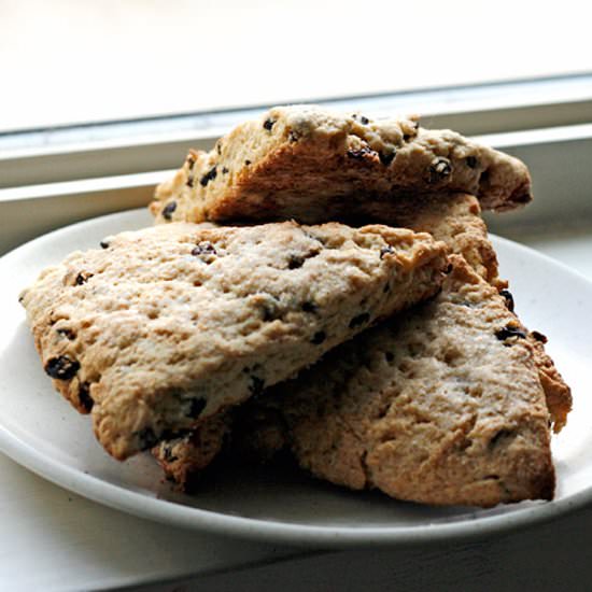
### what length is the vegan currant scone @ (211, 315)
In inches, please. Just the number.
4.1

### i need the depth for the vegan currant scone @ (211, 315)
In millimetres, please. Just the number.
315

